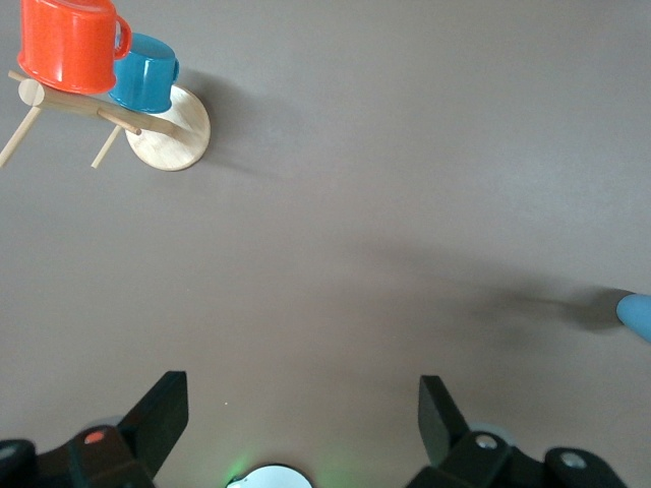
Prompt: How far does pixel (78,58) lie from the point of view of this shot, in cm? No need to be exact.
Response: 33 centimeters

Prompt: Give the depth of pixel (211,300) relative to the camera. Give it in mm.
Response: 671 millimeters

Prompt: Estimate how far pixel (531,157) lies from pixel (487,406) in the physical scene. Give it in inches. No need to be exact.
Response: 17 inches

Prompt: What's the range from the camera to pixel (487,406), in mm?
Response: 706 millimeters

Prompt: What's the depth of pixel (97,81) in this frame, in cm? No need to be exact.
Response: 35 centimeters

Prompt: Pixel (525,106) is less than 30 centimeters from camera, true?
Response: no

